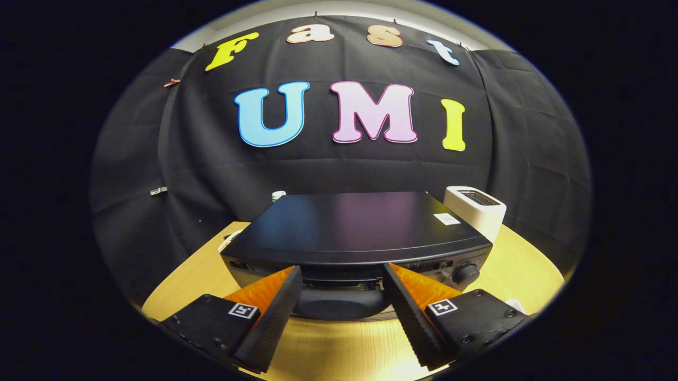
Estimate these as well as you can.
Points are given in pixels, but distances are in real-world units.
Query: Say how far point column 469, row 102 is from point column 261, row 254. Answer in a sentence.
Result: That's roughly 113.8 cm.
Query: Say how far point column 419, row 120 is from point column 420, row 119. Answer in a sentence.
Result: That's roughly 0.7 cm.
Query: Say how far point column 234, row 111 is from point column 487, row 216. Answer in a sentence.
Result: That's roughly 100.8 cm.
Query: Find the depth of point column 261, row 254. Answer in a sentence.
Result: Its depth is about 16.0 cm.
Query: Estimate the camera's range to point column 419, row 120. Answer in a sentence.
Result: The camera is 65.2 cm from point column 419, row 120.
